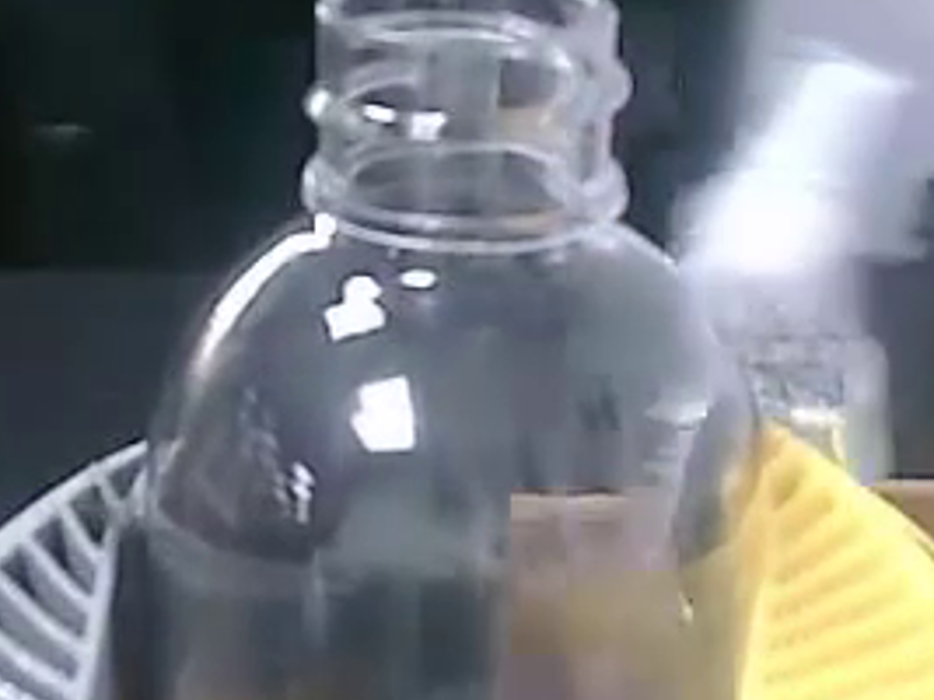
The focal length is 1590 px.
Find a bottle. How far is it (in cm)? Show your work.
Location: (460, 435)
Opposite edges: (145, 507), (736, 507)
Size in the image = 736 - 145 = 591 px
Actual size: about 3.9 cm
Distance = focal length * actual size / size in the image = 1590 * 3.9 / 591 = 10.5 cm
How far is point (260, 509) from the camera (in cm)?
10.0
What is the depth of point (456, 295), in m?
0.100
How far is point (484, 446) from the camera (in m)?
0.097
